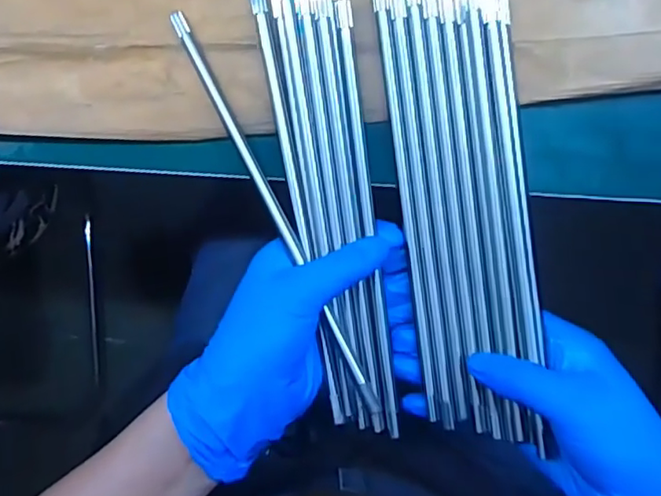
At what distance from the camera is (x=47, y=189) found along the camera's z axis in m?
1.03

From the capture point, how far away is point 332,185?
0.32 meters

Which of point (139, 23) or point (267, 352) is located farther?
point (139, 23)

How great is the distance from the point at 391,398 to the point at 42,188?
0.88 m

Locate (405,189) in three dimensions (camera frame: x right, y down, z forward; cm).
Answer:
(4.0, -3.2, 32.7)

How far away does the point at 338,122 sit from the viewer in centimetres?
31.7

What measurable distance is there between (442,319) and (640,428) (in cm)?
10.2

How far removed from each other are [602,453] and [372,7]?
247 millimetres

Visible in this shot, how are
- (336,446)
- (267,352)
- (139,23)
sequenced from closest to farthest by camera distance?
1. (267,352)
2. (139,23)
3. (336,446)

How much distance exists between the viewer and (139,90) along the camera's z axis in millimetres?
326

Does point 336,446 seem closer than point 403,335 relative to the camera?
No

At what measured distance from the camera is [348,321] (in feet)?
1.08

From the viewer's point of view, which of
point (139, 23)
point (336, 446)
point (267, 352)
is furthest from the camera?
point (336, 446)

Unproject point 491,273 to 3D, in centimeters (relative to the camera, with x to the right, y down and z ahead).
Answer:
(8.4, 1.3, 32.7)

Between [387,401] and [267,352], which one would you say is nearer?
[267,352]

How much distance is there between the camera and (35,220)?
3.339 ft

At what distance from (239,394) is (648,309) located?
2.948ft

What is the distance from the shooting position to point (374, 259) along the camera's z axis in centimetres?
31.2

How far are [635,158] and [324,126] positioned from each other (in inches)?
6.53

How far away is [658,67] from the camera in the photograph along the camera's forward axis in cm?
29.8

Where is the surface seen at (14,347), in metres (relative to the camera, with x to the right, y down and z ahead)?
(-0.623, 0.198, 1.149)

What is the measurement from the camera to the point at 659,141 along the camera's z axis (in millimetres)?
327

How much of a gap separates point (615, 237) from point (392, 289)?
752mm
